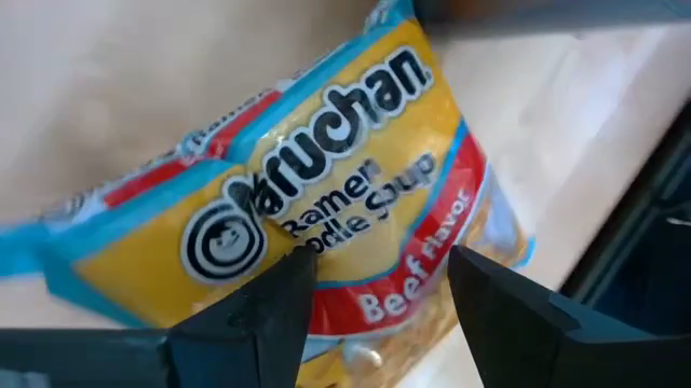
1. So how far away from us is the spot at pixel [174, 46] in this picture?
around 10.5 cm
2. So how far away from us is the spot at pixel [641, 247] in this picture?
around 21.0 cm
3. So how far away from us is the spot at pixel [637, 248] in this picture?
around 21.0 cm
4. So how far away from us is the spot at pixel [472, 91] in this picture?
around 14.7 cm
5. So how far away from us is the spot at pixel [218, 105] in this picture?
around 11.3 cm
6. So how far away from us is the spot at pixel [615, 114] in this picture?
around 18.4 cm
